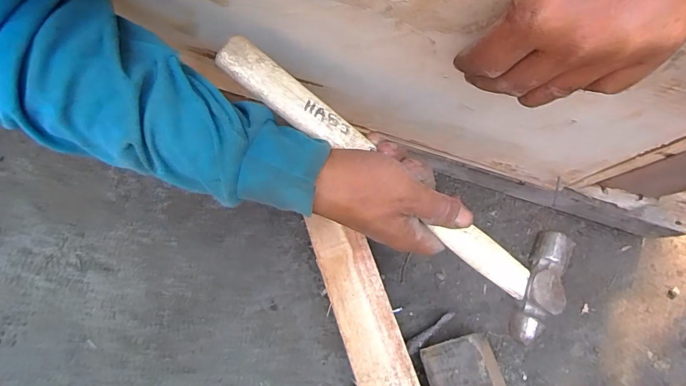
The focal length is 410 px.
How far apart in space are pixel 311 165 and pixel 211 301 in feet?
0.984

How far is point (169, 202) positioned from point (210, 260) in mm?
90

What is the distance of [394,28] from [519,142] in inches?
6.28

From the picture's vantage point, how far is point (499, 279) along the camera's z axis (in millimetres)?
322

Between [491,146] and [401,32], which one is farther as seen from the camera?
[491,146]

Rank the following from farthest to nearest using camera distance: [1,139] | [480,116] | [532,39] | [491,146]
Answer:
[1,139] → [491,146] → [480,116] → [532,39]

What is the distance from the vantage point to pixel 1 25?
0.738 ft

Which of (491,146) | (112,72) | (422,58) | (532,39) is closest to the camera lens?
(532,39)

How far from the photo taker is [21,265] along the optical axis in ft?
1.636

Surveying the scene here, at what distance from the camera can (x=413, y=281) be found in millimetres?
484

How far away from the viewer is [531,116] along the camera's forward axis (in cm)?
30.4

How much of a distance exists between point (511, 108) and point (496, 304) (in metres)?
0.265

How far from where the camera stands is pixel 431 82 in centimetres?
30.7

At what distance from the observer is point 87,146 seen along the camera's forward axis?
257 mm

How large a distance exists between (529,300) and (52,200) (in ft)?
1.795

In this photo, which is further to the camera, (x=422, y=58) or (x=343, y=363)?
(x=343, y=363)

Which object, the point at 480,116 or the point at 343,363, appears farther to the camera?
the point at 343,363

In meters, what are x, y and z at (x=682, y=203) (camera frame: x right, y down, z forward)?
(0.351, 0.011, 0.425)

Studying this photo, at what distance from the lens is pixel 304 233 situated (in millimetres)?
497

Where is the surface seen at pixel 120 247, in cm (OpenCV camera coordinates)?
(-27.1, 6.6, 50.1)

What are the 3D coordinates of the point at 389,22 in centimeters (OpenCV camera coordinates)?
(2.8, -10.5, 25.3)

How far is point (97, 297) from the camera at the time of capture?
19.28 inches

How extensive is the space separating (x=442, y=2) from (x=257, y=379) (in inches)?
16.88
